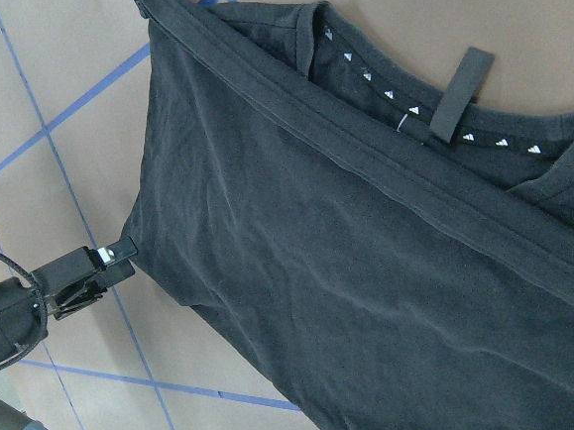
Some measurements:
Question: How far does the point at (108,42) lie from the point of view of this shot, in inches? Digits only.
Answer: 18.9

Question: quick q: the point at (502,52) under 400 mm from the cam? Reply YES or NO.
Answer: YES.

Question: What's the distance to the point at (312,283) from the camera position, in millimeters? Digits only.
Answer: 401

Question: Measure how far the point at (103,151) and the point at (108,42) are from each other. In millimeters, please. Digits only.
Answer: 134

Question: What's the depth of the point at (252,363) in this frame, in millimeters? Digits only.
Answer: 493

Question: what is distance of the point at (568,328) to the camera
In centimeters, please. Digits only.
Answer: 26.5

